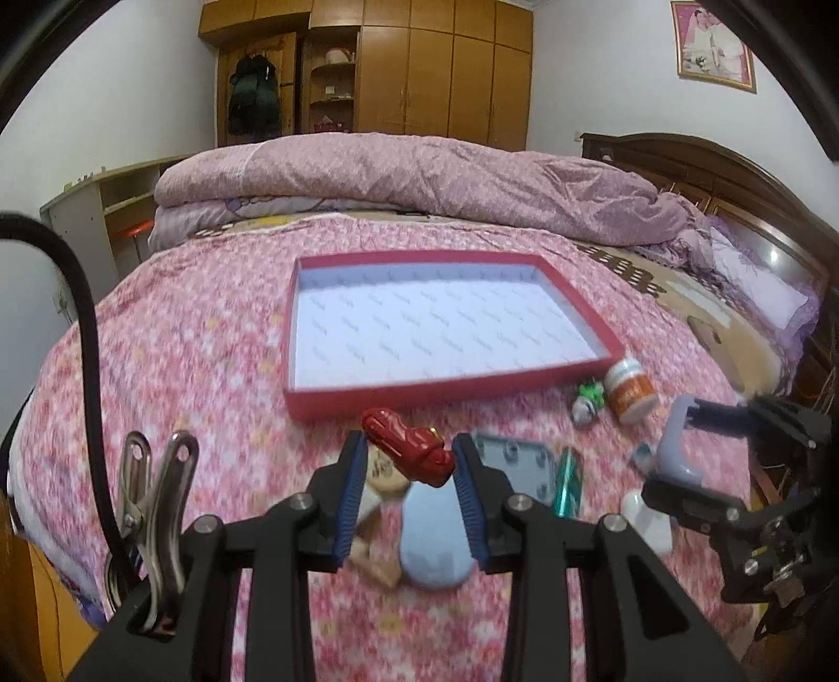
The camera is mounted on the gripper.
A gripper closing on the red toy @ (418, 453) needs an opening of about 16 mm.
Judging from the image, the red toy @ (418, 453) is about 40 mm long.
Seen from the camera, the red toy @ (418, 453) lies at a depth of 111 mm.
